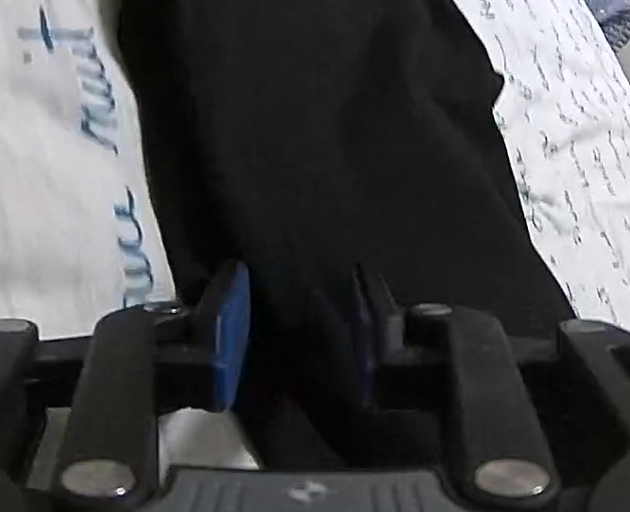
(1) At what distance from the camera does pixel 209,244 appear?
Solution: 16.8 centimeters.
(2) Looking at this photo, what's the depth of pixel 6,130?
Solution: 13.1 centimeters.
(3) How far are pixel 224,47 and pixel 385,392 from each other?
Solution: 11.9 centimeters.
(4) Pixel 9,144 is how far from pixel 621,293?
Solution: 37.0 centimeters.
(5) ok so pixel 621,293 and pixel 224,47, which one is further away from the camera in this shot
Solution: Pixel 621,293.
